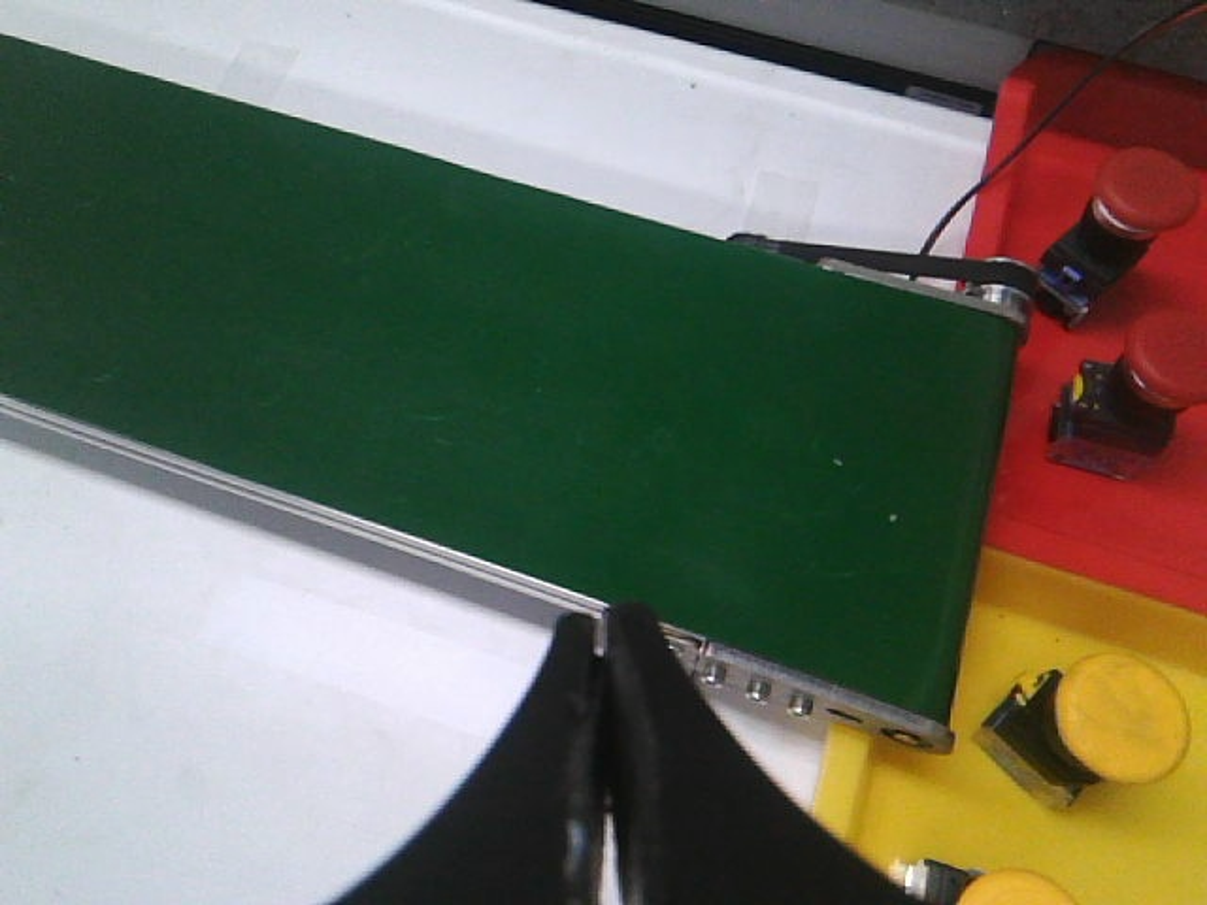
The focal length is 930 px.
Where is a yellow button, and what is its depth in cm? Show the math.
Location: (1121, 715)
Edge pixels: (1057, 718), (1187, 718)
Apparent size = 1187 − 1057 = 130 px
Physical size ≈ 3.8 cm
Depth = focal length × physical size ÷ apparent size = 930 × 3.8 ÷ 130 = 27.2 cm
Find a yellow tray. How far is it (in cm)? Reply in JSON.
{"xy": [1128, 847], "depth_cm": 33.0}
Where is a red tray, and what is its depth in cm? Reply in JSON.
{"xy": [1134, 536], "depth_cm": 37.3}
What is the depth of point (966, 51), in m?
0.45
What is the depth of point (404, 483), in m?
0.31
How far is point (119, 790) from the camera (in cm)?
34.0
